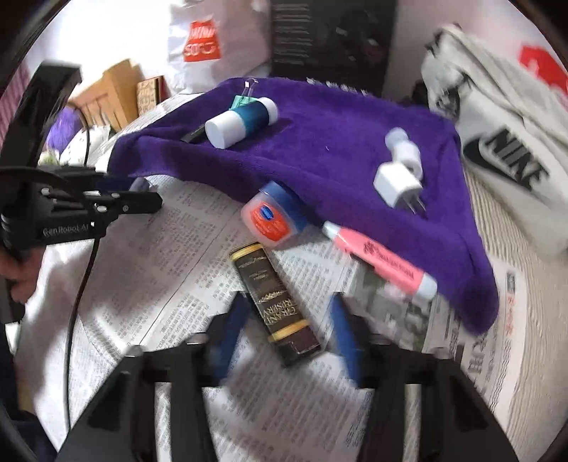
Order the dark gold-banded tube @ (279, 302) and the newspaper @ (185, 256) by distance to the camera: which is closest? It looks like the dark gold-banded tube is nearer.
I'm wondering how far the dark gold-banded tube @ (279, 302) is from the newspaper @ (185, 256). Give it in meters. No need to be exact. About 0.08 meters, straight-line.
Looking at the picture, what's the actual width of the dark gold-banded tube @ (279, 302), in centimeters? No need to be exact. 2 centimeters wide.
